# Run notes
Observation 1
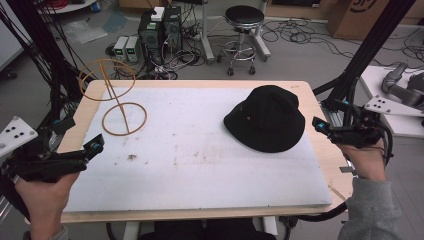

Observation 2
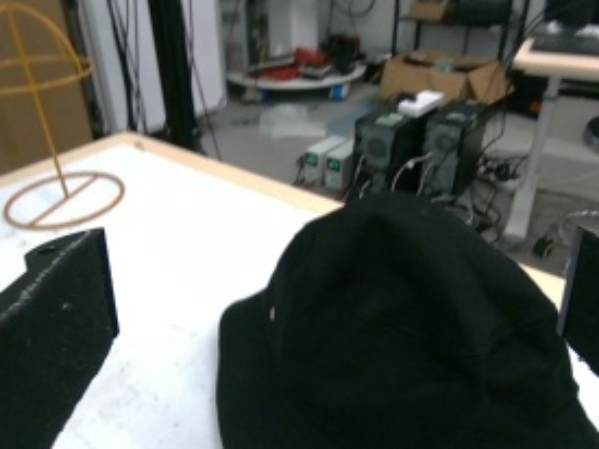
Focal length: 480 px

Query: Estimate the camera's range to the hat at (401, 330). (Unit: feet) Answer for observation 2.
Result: 0.9 ft
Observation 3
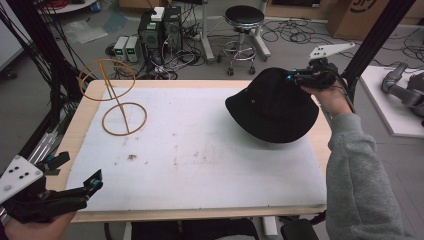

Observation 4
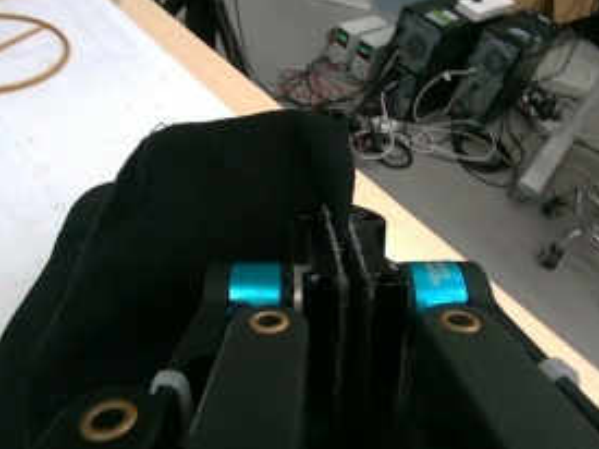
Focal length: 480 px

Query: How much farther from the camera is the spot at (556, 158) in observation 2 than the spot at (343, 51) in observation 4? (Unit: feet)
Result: 1.5 ft
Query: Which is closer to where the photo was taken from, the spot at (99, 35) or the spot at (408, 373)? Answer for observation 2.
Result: the spot at (408, 373)
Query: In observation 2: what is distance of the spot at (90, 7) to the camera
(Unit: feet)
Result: 6.2 ft
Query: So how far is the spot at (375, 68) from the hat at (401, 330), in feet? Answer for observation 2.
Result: 10.8 ft
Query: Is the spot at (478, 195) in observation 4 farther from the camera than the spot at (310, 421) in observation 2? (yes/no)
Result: yes
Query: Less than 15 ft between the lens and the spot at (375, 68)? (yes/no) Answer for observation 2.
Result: yes
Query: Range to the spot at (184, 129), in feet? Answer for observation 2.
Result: 5.5 ft
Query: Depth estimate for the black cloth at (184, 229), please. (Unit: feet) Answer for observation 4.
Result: 0.4 ft
